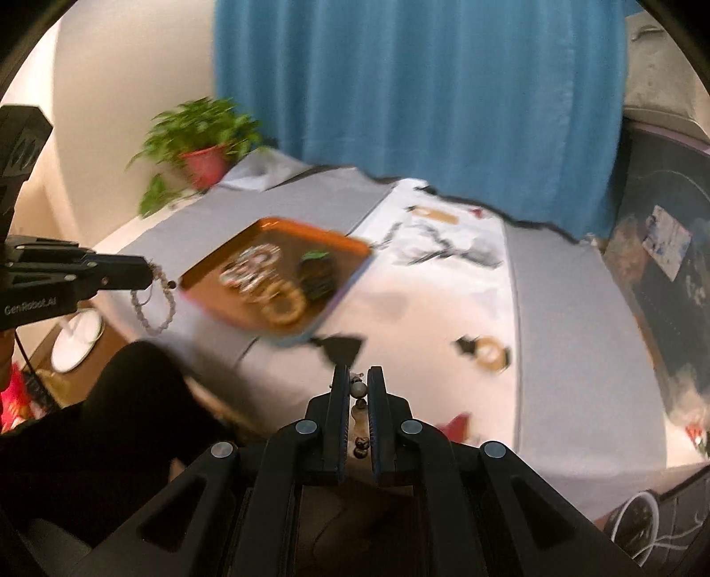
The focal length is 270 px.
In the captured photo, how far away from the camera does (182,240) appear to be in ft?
1.634

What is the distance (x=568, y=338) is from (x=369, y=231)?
16.37 inches

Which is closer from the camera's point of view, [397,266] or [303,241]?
[397,266]

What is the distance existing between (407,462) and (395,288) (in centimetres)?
34.6

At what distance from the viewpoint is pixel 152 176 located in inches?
24.51

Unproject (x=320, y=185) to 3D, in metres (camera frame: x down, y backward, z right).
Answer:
(-0.328, -0.731, -0.102)

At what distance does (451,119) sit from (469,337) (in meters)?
0.541

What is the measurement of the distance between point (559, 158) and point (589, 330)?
16.60 inches

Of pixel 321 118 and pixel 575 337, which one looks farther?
pixel 321 118

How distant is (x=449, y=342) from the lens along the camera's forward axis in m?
0.328

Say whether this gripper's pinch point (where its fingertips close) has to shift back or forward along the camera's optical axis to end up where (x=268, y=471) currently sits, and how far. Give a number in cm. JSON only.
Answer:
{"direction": "back", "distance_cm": 7.4}

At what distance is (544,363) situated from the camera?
0.302m

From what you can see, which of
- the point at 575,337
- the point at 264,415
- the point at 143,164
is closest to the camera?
the point at 264,415

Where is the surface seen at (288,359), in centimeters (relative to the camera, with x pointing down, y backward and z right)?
(6.8, -30.0, -7.7)

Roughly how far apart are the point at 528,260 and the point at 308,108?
71.8 cm

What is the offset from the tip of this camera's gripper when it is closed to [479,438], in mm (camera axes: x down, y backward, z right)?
(104, -104, 124)

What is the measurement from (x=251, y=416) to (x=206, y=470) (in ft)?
0.748

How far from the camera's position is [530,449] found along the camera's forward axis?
0.217 meters

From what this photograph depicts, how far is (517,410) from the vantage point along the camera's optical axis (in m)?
0.253

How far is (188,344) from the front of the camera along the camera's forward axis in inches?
12.12

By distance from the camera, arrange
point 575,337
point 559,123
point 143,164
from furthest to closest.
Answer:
1. point 143,164
2. point 559,123
3. point 575,337

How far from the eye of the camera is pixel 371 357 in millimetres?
308

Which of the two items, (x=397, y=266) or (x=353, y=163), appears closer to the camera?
(x=397, y=266)

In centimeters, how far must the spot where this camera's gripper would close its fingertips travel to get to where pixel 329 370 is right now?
17.2

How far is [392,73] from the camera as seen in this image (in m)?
0.523

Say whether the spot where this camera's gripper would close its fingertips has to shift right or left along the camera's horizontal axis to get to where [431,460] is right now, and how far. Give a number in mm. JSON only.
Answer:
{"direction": "right", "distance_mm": 18}

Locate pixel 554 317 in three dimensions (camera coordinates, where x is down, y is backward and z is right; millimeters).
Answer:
(29, -368, 329)
